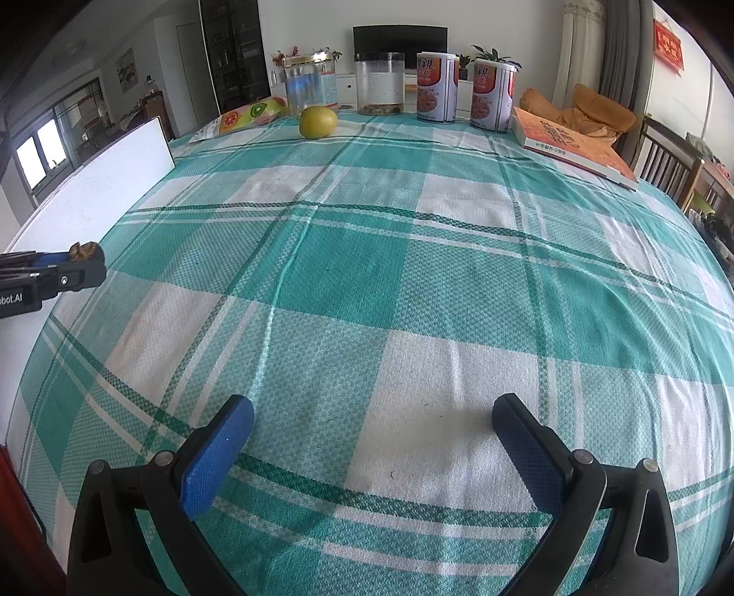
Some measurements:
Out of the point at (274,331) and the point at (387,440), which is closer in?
point at (387,440)
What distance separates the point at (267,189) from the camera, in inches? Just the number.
9.0
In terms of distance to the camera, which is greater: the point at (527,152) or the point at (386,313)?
point at (527,152)
